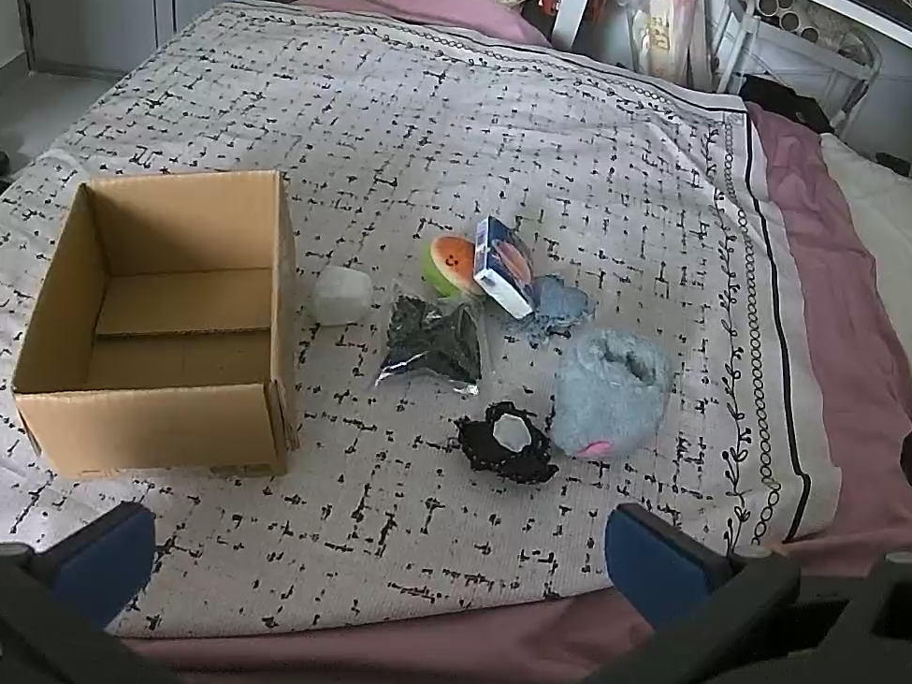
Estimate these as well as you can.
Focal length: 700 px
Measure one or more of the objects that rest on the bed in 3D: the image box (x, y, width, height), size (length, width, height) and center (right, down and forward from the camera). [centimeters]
blue-gray cloth: [550, 329, 122, 130], [7.7, 6.9, 6.8], [9.8, 4.4, 44.6] cm
clear bag of black material: [374, 289, 115, 106], [7.4, 7.3, 3.6], [-1.3, -0.2, 48.5] cm
cardboard box: [12, 171, 285, 307], [21.0, 16.7, 8.9], [-18.7, -1.8, 42.6] cm
blue-gray cloth: [516, 275, 74, 68], [5.8, 4.3, 2.1], [7.7, -2.0, 53.1] cm
orange and green toy: [424, 235, 55, 62], [4.4, 3.3, 3.4], [-0.6, -4.9, 53.1] cm

